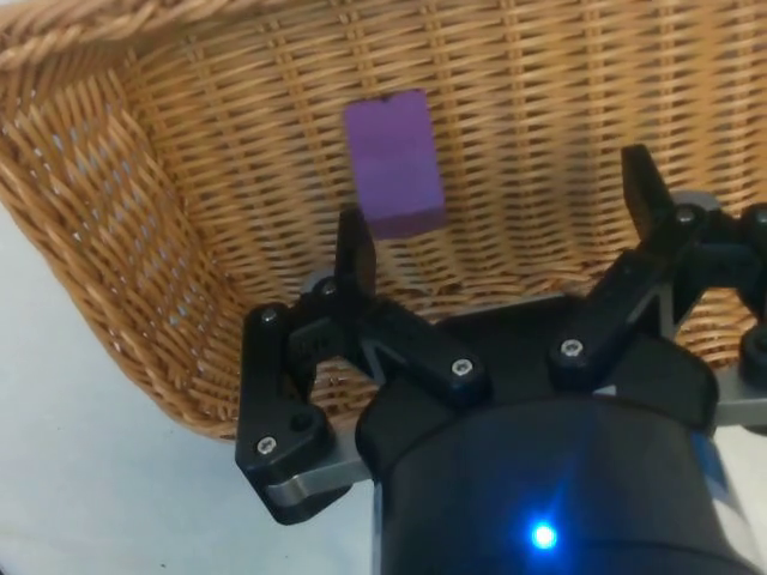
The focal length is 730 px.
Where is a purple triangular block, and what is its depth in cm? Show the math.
Position in the image: (394, 165)
Opposite edges: (382, 98), (409, 236)
Size in pixels = sqrt((409 - 382)^2 + (236 - 98)^2) = 141 px
True size: about 5.4 cm
Distance from the camera = focal length * true size / size in pixels = 730 * 5.4 / 141 = 28.0 cm
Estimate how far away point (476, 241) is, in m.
0.306
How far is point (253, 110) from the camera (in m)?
0.270
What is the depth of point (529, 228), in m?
0.301
